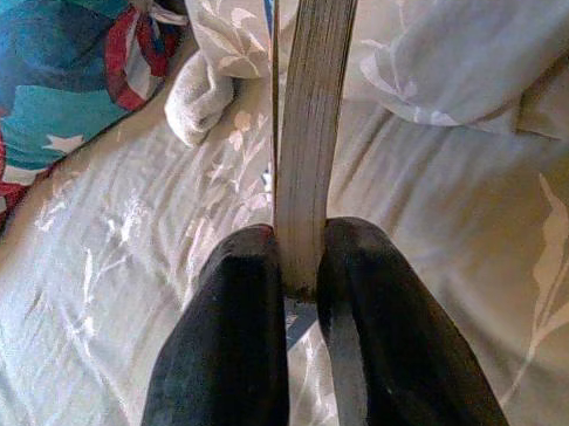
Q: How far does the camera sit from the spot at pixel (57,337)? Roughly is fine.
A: It's 64 cm away.
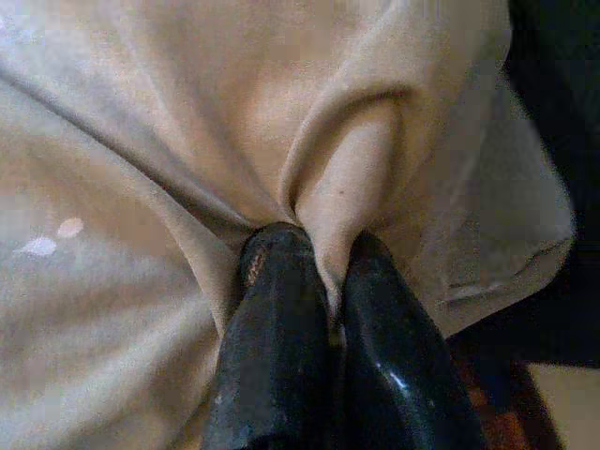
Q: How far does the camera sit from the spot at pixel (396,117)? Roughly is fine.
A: It's 7 cm away.
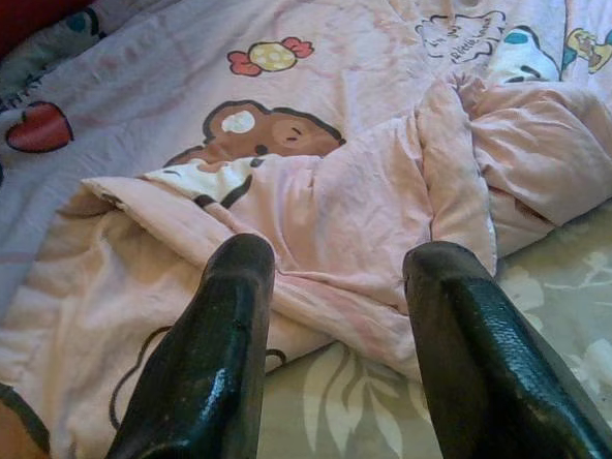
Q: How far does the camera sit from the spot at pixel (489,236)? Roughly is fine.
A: It's 34 cm away.
